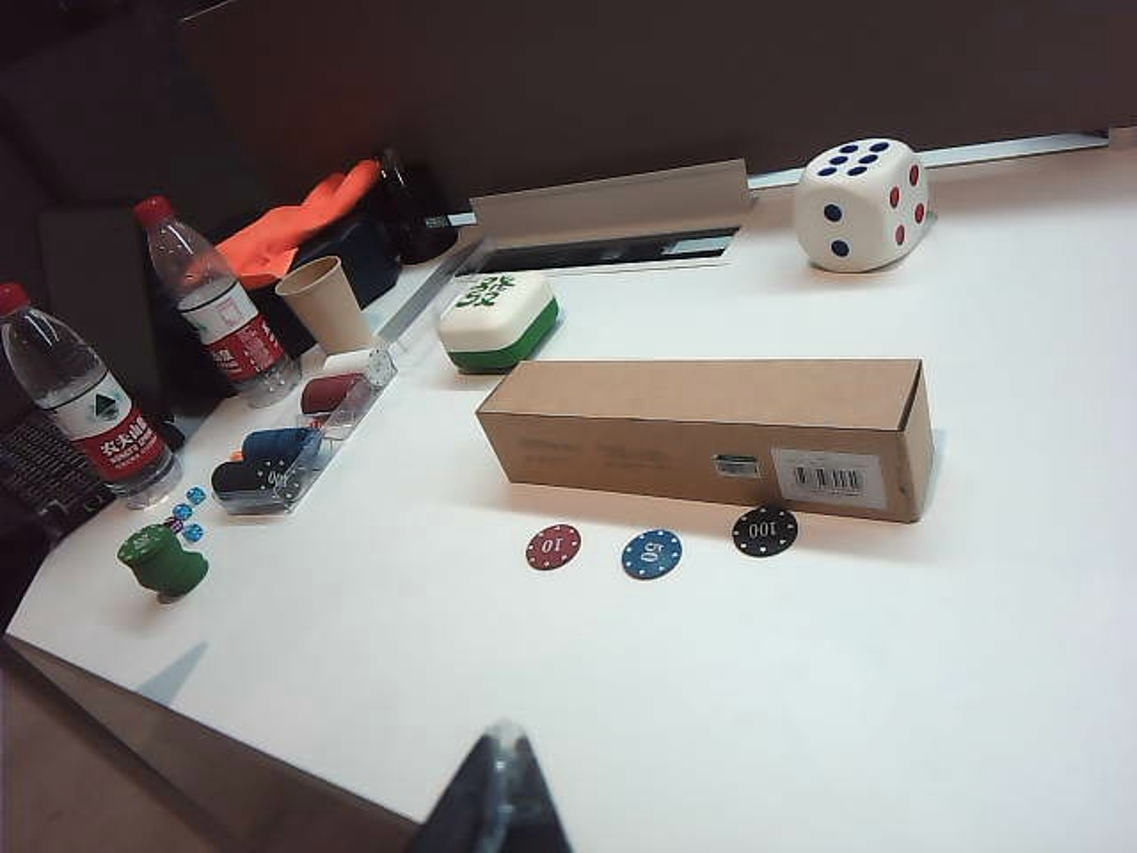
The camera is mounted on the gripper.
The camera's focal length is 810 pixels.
Input: Given the brown box @ (711,436) and the large white die @ (860,205), return the one closer to the camera.
Output: The brown box.
Input: Given the black chip @ (763,532) and the white-and-green rounded case @ (498,320), return the one closer to the camera.
Output: The black chip.
Input: Given the white desk @ (995,674) and the blue chip @ (654,555), return the one closer to the camera.
Output: The white desk.
Input: In the real world, how wide is the large white die @ (860,205)? Report lengths in millimetres. No need to be exact.
Output: 116 millimetres.
